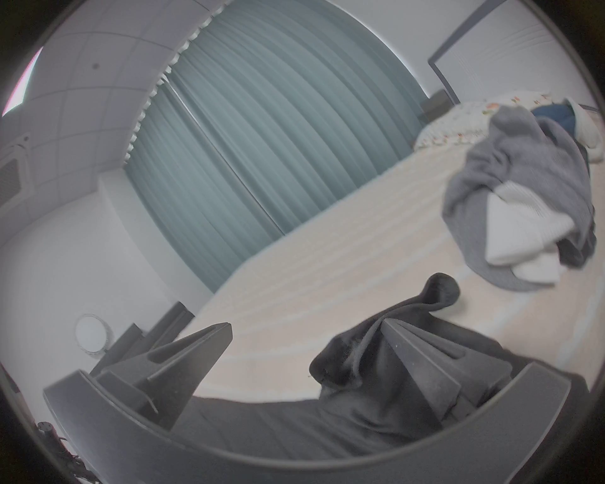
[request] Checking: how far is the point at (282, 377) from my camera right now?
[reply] 189 mm
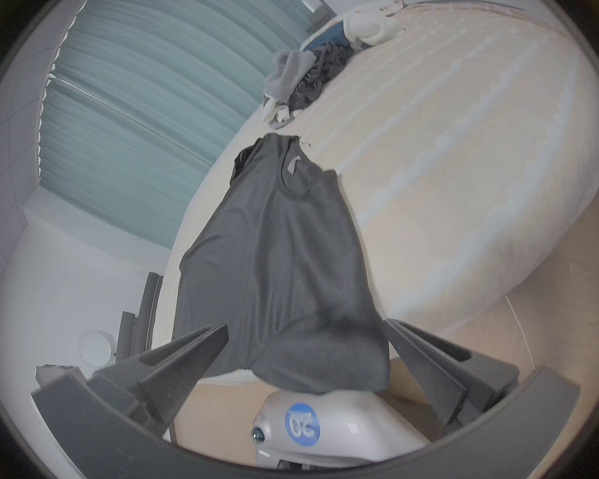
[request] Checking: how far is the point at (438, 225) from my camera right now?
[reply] 99 mm
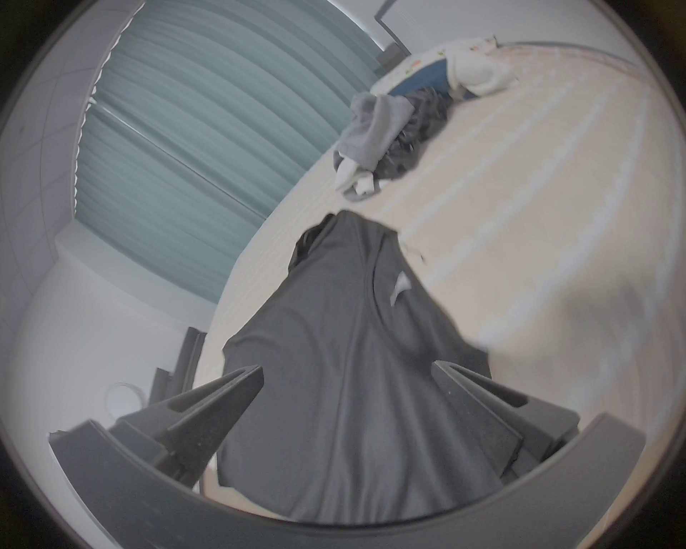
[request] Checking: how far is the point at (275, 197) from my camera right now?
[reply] 1500 mm
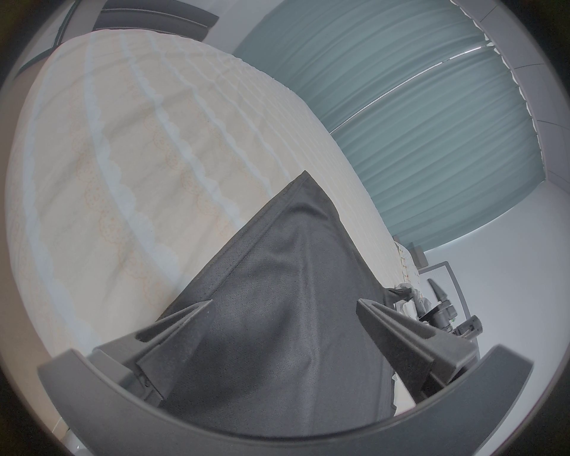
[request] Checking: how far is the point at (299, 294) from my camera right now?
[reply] 167 mm
